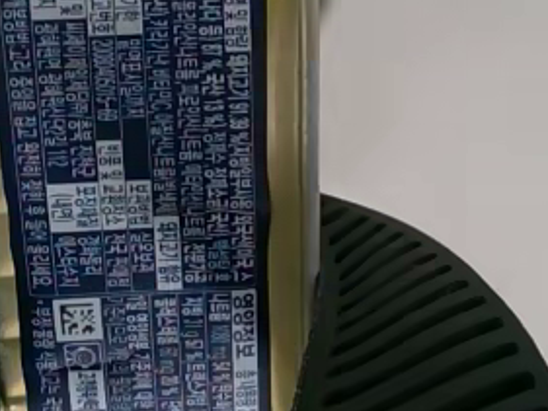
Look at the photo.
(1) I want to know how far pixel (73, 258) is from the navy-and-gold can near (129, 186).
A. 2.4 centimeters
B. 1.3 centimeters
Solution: B.
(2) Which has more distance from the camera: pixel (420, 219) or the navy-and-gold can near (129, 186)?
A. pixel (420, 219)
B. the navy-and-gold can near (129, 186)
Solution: A.
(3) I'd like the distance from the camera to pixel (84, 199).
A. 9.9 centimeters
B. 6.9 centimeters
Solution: A.
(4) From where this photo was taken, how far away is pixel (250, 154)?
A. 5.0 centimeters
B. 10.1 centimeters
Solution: B.
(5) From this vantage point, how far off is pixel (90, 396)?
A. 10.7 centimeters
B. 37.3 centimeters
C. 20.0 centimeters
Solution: A.
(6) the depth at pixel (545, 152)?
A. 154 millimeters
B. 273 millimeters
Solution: B.
